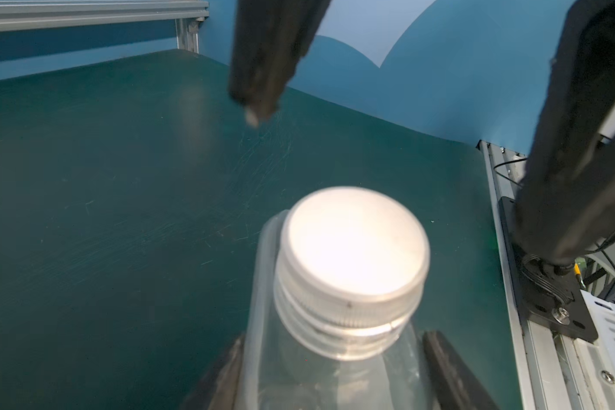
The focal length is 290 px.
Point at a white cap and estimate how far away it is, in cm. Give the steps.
Pixel: (353, 261)
Endpoints: (277, 262), (423, 285)
Apparent size = √((423 − 277)² + (285 − 262)²) = 148 px
Actual size ≈ 3.6 cm
Depth = focal length × actual size / apparent size = 290 × 3.6 / 148 = 7.1 cm
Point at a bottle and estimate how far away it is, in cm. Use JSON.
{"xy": [333, 347], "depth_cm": 7.2}
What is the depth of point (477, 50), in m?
0.495
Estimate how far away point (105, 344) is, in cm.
18.3
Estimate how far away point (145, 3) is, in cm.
52.4
